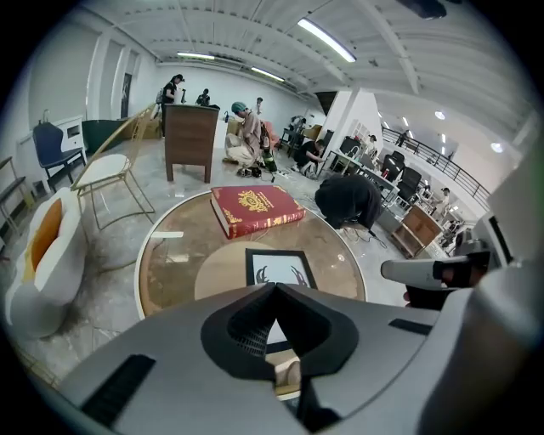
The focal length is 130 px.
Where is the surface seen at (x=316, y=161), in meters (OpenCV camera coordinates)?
(0.909, -1.272, 2.556)

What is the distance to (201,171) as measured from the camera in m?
1.43

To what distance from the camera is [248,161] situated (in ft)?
5.90

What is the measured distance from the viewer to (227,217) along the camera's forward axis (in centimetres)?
28.3

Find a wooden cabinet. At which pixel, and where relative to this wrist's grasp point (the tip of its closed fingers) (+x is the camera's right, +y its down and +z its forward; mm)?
(189, 140), offset (-771, -773, 809)

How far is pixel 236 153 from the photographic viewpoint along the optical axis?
1606mm

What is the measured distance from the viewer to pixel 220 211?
299mm

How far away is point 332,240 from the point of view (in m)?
0.45

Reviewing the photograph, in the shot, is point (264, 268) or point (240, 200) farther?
point (240, 200)

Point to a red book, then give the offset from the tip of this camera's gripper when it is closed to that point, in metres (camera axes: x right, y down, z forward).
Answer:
(254, 209), offset (-0.061, -0.084, 0.233)

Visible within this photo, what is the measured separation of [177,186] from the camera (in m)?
1.07

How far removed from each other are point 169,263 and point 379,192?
59.04 inches

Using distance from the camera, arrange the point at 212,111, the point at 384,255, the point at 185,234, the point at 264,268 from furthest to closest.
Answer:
1. the point at 384,255
2. the point at 212,111
3. the point at 185,234
4. the point at 264,268

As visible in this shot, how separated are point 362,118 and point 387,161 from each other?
89.43 inches

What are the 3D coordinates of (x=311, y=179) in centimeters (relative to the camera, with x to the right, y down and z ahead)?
(80.4, -89.2, 265.7)

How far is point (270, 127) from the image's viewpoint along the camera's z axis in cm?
282.2

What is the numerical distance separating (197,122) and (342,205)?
1.47 meters

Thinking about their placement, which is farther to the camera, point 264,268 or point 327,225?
point 327,225

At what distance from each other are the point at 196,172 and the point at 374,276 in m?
2.29
